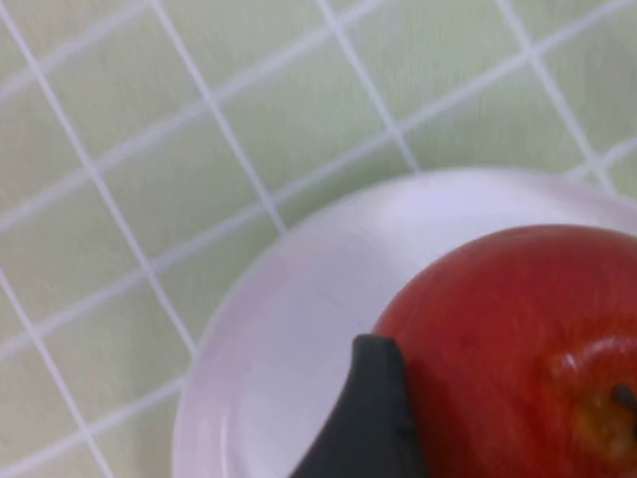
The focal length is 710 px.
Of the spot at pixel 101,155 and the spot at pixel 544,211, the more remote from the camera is the spot at pixel 101,155.
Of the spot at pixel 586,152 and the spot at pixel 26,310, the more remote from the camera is the spot at pixel 26,310.
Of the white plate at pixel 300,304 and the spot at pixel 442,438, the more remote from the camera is the white plate at pixel 300,304.
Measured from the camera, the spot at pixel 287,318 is 23.6 cm away.
